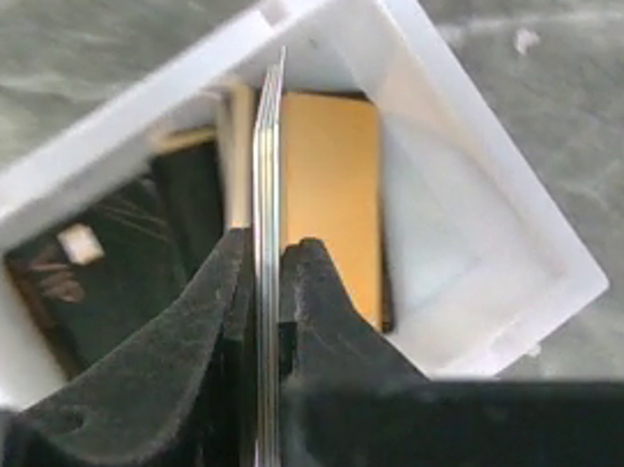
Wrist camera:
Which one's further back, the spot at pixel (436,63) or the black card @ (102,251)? The black card @ (102,251).
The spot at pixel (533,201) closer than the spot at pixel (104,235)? Yes.
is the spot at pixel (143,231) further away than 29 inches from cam No.
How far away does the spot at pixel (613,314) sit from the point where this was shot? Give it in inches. Around 13.3 inches.
